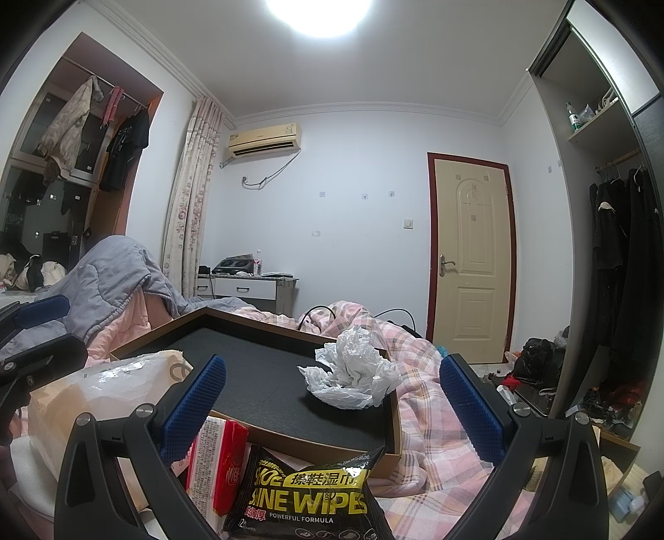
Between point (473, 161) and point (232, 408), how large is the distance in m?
2.777

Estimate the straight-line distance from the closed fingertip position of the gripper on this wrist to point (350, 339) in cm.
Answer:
17.1

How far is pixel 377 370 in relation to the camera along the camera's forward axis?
26.4cm

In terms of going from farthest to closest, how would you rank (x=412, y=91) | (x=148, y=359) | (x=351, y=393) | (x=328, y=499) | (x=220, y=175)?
(x=220, y=175)
(x=412, y=91)
(x=351, y=393)
(x=148, y=359)
(x=328, y=499)

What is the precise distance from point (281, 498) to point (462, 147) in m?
2.871

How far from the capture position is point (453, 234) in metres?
2.144

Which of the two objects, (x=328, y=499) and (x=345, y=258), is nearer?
(x=328, y=499)

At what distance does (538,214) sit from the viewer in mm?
1604

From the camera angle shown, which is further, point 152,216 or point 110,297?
point 152,216

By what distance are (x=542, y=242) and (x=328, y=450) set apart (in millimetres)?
2314

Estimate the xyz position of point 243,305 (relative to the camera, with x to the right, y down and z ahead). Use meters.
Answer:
(-0.450, 0.107, 1.268)

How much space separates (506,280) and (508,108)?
72.52 inches

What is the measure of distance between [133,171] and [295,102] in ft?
6.001

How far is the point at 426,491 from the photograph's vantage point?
0.170 m

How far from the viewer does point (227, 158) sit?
8.044 feet

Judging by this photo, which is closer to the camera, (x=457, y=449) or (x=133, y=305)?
(x=457, y=449)

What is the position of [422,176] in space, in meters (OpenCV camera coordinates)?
(0.880, -1.035, 2.188)

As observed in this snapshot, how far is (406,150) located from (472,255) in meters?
1.212

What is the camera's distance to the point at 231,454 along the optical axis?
5.63 inches

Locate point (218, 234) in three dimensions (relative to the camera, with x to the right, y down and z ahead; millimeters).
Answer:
(-1193, -530, 2507)

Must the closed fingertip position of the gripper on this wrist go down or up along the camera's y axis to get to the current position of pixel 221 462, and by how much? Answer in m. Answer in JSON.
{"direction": "down", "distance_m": 0.083}

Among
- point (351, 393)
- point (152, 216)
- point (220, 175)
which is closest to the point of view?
point (351, 393)

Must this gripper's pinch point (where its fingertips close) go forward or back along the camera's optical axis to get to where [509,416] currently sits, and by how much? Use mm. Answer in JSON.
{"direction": "back", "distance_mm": 70}

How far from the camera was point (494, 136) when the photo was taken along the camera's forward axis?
201.6 centimetres

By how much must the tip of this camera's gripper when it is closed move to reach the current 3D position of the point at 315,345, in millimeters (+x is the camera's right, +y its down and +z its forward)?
(-24, 59, 266)

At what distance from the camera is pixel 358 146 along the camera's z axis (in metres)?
2.286

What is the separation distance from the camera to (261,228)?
2.442 m
